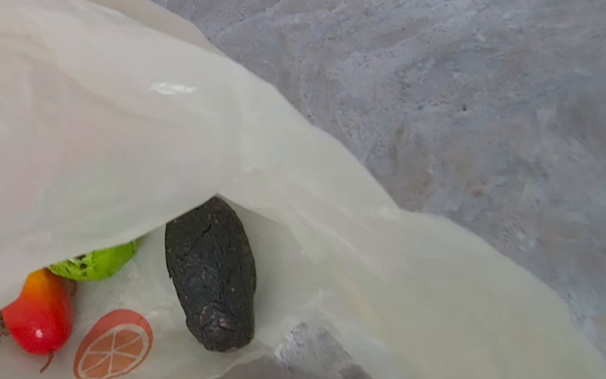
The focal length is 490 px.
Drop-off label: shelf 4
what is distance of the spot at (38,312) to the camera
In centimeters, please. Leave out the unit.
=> 27.1
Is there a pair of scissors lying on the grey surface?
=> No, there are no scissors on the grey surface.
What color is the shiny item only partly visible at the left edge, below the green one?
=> Red and orange-yellow
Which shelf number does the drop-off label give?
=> The drop-off label gives shelf 4.
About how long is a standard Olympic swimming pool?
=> An Olympic swimming pool is about 50 meters long.
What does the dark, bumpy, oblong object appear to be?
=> It appears to be an avocado with dark skin.
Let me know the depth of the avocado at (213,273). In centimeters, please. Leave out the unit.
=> 27.0
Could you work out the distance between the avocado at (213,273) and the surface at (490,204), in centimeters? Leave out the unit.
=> 16.3
